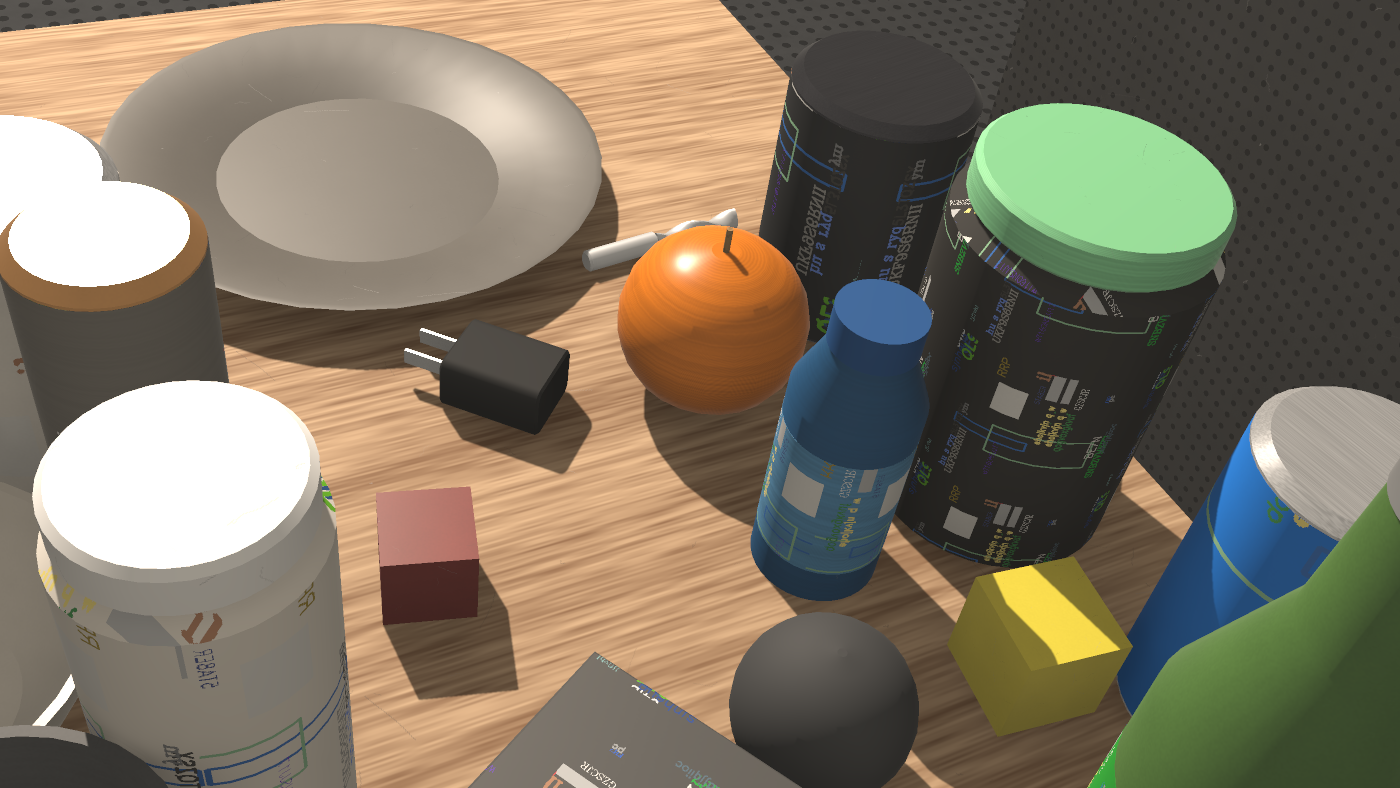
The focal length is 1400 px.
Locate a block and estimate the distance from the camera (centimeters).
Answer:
(427, 555), 43.8 centimeters

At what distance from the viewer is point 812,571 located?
473 mm

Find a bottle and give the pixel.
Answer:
(844,444)

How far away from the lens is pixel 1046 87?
0.985m

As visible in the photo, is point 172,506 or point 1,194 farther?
point 1,194

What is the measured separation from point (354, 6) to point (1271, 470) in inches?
20.74

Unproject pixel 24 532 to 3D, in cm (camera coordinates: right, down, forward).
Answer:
(-20.6, 4.2, 42.6)

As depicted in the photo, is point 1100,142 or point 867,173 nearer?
point 1100,142

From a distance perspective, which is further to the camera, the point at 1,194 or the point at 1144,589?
the point at 1144,589

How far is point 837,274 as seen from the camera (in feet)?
1.803

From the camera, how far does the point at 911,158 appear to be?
0.511 meters

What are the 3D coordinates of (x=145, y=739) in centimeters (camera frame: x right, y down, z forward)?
(-12.5, 7.8, 31.5)

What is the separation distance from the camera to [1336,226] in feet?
2.603

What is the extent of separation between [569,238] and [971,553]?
0.228m

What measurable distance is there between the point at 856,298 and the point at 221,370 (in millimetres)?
189

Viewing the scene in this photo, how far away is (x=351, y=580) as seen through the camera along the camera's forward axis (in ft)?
1.524

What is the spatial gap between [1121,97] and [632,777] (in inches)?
28.01

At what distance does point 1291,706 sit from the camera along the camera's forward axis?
0.267 metres

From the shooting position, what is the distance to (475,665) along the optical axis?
44.7cm
